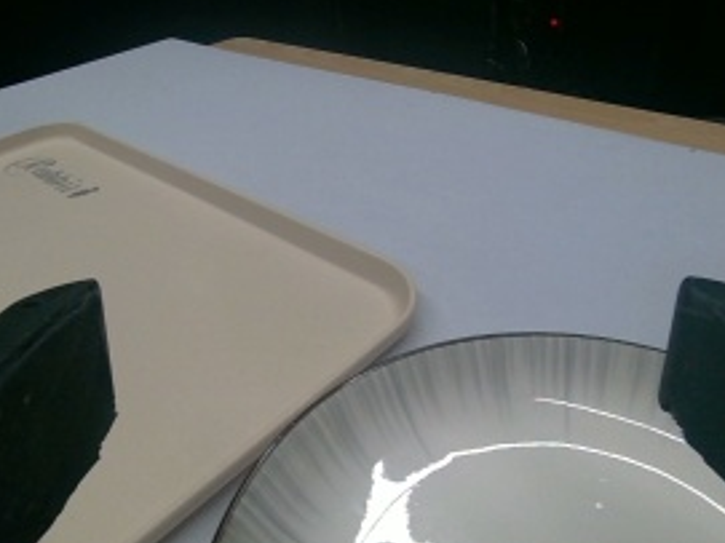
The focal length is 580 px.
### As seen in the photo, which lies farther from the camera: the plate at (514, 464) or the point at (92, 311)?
Of the plate at (514, 464) and the point at (92, 311), the camera is farther from the plate at (514, 464).

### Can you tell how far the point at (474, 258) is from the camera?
The z-distance from the camera to the point at (474, 258) is 29.3cm.

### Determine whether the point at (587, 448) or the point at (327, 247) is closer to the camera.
Of the point at (587, 448) and the point at (327, 247), the lower depth value goes to the point at (587, 448).

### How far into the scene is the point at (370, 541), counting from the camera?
From where the picture was taken, the point at (370, 541) is about 17.0cm away.

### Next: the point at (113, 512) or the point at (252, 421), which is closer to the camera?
Checking the point at (113, 512) against the point at (252, 421), the one with less depth is the point at (113, 512).

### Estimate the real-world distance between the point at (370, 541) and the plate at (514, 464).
The distance of the point at (370, 541) from the plate at (514, 464) is about 5.4cm.

